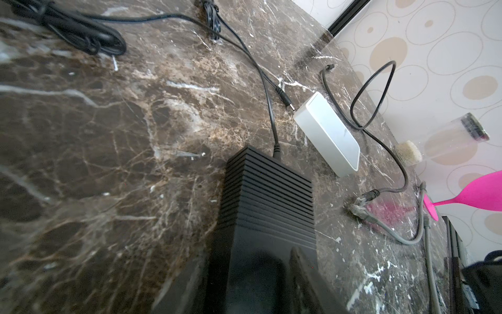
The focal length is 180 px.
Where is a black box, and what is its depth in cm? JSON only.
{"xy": [267, 195], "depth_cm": 11.0}
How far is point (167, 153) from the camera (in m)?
0.112
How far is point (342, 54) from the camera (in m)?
0.618
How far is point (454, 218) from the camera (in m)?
0.547
